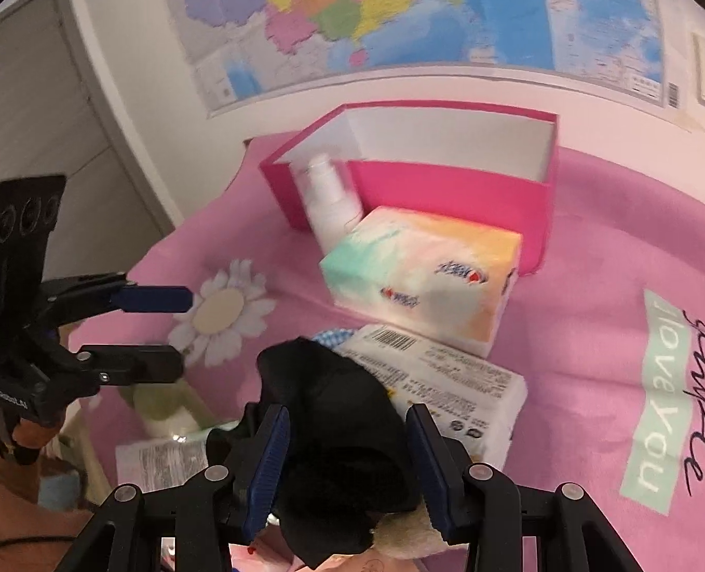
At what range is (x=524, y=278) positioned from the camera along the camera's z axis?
0.234 metres

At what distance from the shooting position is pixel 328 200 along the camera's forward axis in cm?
24.0

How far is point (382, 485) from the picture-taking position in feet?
0.315

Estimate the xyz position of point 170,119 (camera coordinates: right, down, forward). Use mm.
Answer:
(-591, -580, 835)

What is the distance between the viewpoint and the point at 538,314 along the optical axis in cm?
20.5

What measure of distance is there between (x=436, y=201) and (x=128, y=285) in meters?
0.224

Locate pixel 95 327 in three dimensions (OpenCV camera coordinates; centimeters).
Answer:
(-35.6, 4.3, 33.5)

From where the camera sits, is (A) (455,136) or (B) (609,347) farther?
(A) (455,136)

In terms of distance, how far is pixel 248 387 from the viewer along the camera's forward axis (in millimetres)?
215

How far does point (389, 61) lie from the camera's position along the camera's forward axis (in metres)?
0.365

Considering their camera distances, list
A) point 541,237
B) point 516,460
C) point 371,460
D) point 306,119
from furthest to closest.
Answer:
point 306,119, point 541,237, point 516,460, point 371,460

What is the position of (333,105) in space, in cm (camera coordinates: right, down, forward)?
(-3.0, -30.6, 47.8)

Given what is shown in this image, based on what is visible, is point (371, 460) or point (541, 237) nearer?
point (371, 460)

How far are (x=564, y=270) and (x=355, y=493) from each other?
24.0 cm

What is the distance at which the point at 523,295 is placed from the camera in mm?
221

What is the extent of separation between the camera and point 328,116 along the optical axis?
0.382 meters

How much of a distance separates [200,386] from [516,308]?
0.250 metres

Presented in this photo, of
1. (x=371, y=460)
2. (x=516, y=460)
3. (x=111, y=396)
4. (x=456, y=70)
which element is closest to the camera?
(x=371, y=460)

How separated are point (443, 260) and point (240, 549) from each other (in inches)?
7.63

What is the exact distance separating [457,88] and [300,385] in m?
0.398

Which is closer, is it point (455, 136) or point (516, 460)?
point (516, 460)

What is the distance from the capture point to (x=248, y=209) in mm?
458

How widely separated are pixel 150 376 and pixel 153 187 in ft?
4.834
